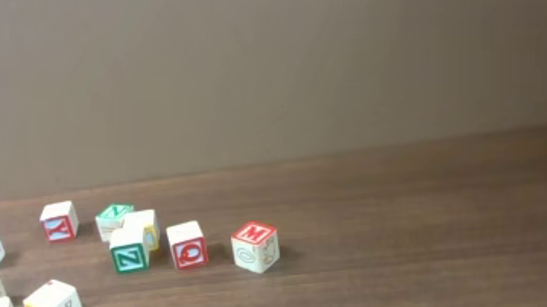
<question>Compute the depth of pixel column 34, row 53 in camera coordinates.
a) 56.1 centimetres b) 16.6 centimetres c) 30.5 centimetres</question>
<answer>a)</answer>
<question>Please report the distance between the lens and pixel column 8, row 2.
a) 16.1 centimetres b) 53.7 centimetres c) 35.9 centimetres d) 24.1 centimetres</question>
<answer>b)</answer>
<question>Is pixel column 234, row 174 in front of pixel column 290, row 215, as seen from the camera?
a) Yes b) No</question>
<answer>b)</answer>
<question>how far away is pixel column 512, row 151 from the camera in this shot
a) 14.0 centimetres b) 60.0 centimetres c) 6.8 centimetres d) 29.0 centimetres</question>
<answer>b)</answer>
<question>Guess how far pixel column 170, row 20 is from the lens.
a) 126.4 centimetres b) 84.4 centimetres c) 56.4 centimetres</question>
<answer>c)</answer>
